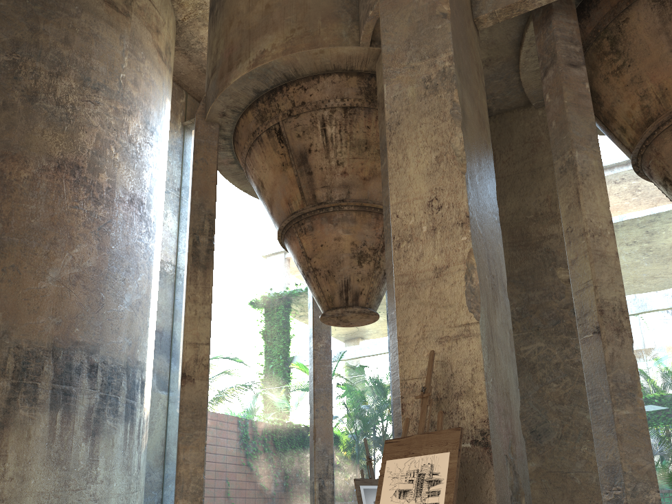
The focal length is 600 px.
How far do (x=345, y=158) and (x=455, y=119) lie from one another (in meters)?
3.10

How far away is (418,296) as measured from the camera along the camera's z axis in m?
4.47

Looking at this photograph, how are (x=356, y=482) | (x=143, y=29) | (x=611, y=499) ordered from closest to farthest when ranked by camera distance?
1. (x=611, y=499)
2. (x=356, y=482)
3. (x=143, y=29)

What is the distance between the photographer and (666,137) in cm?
649

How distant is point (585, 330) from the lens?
529 centimetres

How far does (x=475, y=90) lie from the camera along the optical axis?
5.70 m

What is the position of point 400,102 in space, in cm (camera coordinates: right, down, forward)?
(54, -123, 521)

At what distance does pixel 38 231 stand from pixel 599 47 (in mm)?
7855

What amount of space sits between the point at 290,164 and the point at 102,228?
3.73 metres

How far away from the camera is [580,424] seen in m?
7.02

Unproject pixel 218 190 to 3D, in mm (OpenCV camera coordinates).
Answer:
(-5182, -2693, 27384)

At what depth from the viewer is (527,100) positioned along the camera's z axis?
8603 mm

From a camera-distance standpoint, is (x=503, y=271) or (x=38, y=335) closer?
(x=503, y=271)

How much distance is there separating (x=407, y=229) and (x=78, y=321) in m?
6.30

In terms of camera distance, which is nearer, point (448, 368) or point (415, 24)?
point (448, 368)

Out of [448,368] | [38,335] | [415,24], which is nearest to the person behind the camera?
[448,368]

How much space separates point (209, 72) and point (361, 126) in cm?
243

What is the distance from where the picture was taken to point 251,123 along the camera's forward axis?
8.45 m

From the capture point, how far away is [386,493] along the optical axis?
3.65 metres

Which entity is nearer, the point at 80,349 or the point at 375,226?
the point at 375,226

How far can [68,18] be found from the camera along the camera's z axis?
35.3ft

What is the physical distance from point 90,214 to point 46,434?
352 centimetres

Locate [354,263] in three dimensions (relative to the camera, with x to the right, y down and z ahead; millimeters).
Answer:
(248, 157, 7940)
